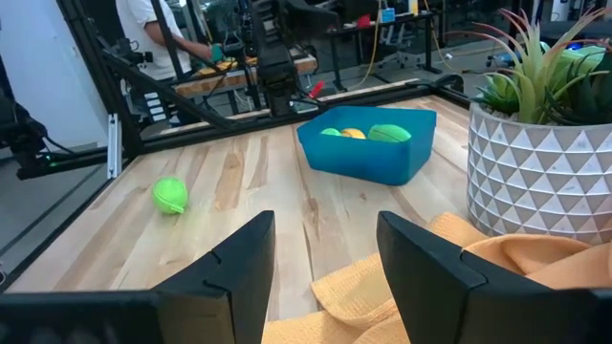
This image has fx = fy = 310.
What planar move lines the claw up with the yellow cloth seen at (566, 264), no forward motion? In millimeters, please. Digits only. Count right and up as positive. (183, -88)
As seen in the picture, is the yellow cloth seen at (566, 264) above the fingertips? no
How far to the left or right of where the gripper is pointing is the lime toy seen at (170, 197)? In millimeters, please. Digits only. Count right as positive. -207
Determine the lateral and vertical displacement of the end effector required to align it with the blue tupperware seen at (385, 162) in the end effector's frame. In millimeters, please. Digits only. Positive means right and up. (95, -77)
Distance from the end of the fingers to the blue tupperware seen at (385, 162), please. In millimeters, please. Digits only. 314
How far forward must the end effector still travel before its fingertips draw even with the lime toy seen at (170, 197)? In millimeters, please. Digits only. 315
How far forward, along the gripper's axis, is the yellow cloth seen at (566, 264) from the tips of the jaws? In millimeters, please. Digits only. 93
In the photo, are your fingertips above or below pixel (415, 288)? above
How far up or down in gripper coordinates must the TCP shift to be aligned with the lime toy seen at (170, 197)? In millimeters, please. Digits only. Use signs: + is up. -139
